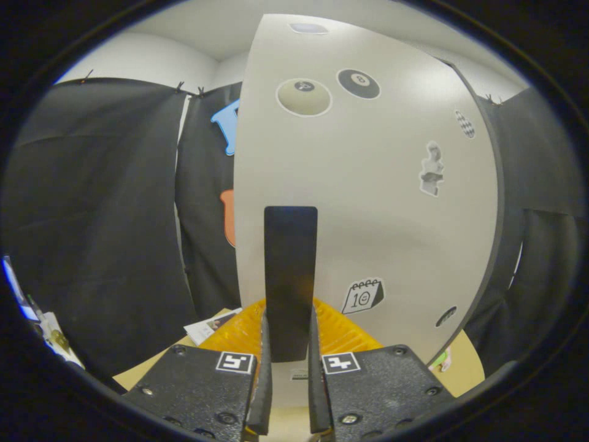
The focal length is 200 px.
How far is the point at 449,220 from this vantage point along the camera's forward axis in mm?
179

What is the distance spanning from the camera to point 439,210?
177mm

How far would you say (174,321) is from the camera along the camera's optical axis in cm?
82.7

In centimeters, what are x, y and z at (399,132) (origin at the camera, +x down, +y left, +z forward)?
(-10.2, -10.4, 16.2)

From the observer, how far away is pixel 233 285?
879mm

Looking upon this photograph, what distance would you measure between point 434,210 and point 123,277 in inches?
43.51

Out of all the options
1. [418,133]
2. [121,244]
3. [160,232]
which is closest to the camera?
[418,133]

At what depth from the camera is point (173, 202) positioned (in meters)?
0.879

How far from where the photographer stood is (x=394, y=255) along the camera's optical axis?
176 millimetres

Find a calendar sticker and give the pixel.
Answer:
[363, 295]

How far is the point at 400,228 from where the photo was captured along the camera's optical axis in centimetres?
17.4

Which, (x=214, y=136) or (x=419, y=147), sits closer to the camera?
(x=419, y=147)

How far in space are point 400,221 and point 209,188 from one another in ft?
2.947

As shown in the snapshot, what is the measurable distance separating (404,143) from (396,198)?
6.5 centimetres

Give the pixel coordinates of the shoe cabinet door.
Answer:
(381, 184)

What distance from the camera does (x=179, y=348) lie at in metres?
0.061

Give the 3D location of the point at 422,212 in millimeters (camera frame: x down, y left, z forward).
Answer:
(-11, -130, 175)

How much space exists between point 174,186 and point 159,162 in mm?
170

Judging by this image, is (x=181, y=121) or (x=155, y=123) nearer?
(x=155, y=123)
